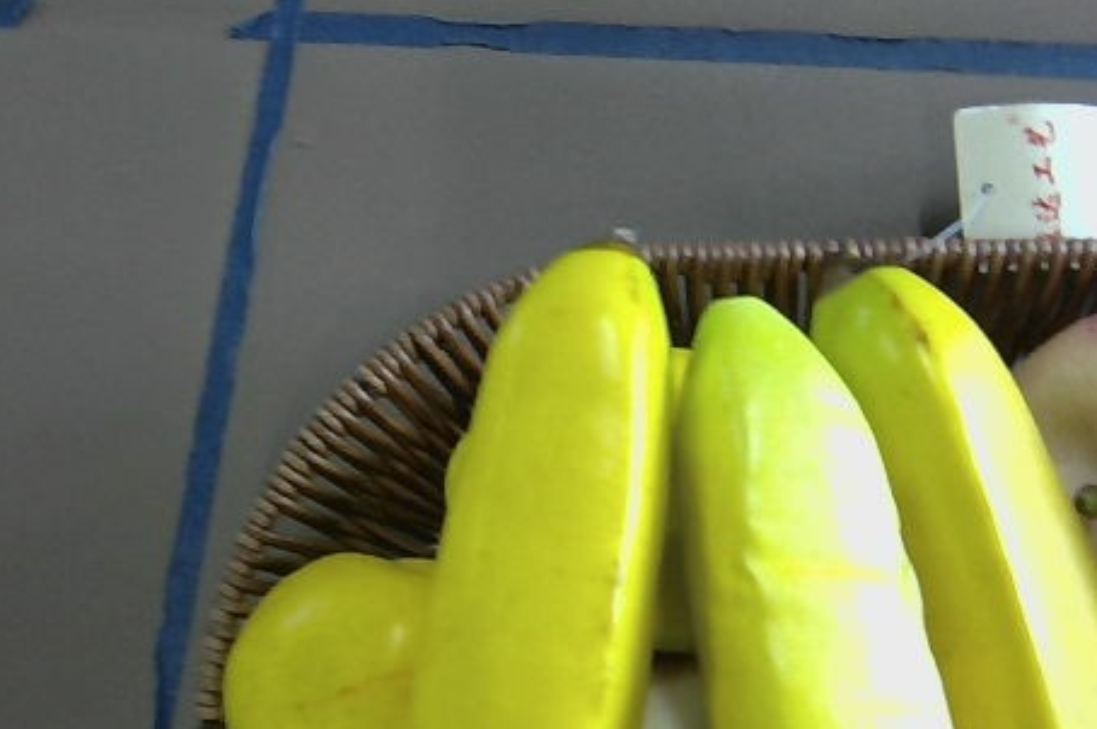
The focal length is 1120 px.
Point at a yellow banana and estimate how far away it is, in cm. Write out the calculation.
Pixel: (535, 640)
Opposite edges: (430, 607), (650, 634)
Size in the image = √((650 - 430)² + (634 - 607)²) = 222 px
True size ≈ 4.0 cm
Depth = focal length × true size / size in the image = 1120 × 4.0 / 222 = 20.2 cm
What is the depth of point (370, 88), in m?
0.336
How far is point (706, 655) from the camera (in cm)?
19.8
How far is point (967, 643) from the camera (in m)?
0.197
